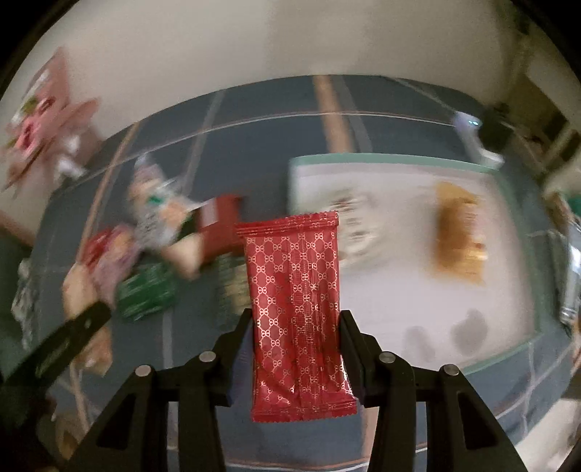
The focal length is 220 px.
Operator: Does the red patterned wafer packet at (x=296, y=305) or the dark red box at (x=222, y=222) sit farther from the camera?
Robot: the dark red box
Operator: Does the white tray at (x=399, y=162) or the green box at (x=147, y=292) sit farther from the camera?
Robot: the white tray
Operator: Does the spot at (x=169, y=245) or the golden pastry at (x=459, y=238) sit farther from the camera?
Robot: the spot at (x=169, y=245)
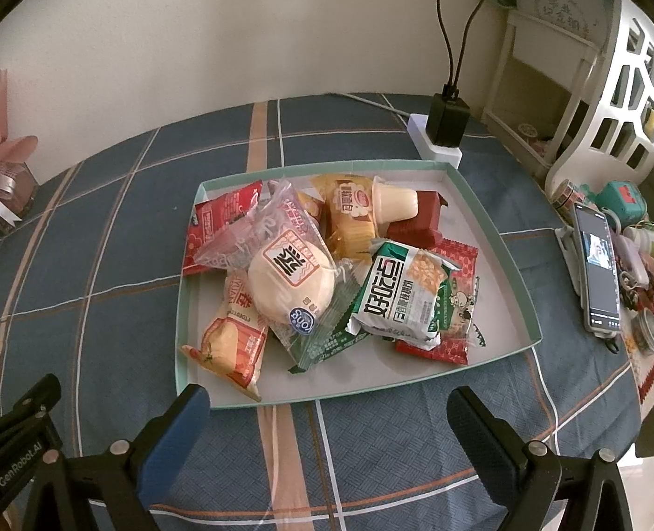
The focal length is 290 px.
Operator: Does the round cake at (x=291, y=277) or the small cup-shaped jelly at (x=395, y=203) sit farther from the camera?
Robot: the small cup-shaped jelly
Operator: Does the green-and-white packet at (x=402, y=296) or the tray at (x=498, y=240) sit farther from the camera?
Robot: the tray
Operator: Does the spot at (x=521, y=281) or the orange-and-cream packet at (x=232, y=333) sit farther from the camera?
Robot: the spot at (x=521, y=281)
